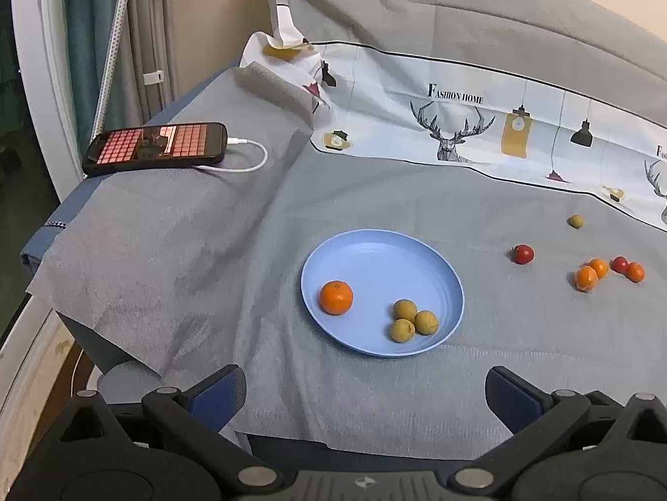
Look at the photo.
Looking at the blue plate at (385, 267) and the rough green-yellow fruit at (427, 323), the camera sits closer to the rough green-yellow fruit.
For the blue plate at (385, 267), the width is 20 cm.
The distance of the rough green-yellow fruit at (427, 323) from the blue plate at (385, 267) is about 11 cm.
